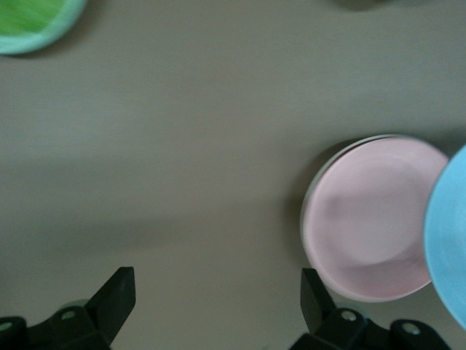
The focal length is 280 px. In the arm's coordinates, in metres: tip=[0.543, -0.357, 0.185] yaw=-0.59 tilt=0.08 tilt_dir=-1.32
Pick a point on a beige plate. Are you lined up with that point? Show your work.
Beige plate: at (304, 213)
Where the gripper would land: (217, 207)
Gap right in the image ≈ 0.100 m
Gap up in the image ≈ -0.003 m
Image right, in the arm's axes = (cos(yaw), sin(yaw)) = (cos(-0.59), sin(-0.59)) = (0.831, -0.556)
Image up, in the arm's axes = (-sin(yaw), cos(yaw)) = (0.556, 0.831)
Move = gap right * image right + gap up * image up = 0.100 * (0.831, -0.556) + (-0.003) * (0.556, 0.831) = (0.081, -0.058) m
Target = tip + move = (0.543, -0.357) + (0.081, -0.058) = (0.624, -0.415) m
Distance to move = sqrt(0.081^2 + (-0.058)^2) = 0.100 m
Lined up (within 0.02 m)? 0.100 >= 0.02, so no
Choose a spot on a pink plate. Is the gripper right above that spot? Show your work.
Pink plate: at (371, 219)
Where the gripper would land: (217, 207)
Gap right in the image ≈ 0.189 m
Gap up in the image ≈ -0.019 m
Image right, in the arm's axes = (cos(yaw), sin(yaw)) = (cos(-0.59), sin(-0.59)) = (0.831, -0.556)
Image up, in the arm's axes = (-sin(yaw), cos(yaw)) = (0.556, 0.831)
Move = gap right * image right + gap up * image up = 0.189 * (0.831, -0.556) + (-0.019) * (0.556, 0.831) = (0.146, -0.121) m
Target = tip + move = (0.543, -0.357) + (0.146, -0.121) = (0.689, -0.478) m
Distance to move = sqrt(0.146^2 + (-0.121)^2) = 0.190 m
Lined up (within 0.02 m)? 0.190 >= 0.02, so no
